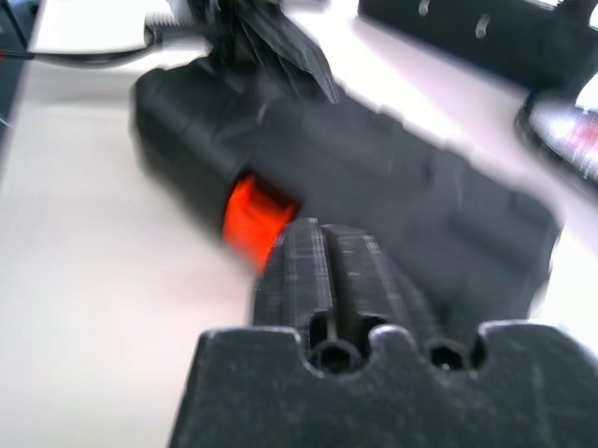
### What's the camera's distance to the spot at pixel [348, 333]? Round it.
Looks like 7 centimeters.

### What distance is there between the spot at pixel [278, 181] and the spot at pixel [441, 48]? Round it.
Around 45 centimeters.

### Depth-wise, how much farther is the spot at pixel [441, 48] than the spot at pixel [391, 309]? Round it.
44 centimeters farther.

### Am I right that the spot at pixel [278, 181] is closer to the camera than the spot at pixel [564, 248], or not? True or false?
true

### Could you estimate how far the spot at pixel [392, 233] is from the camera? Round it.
The depth is 16 centimeters.

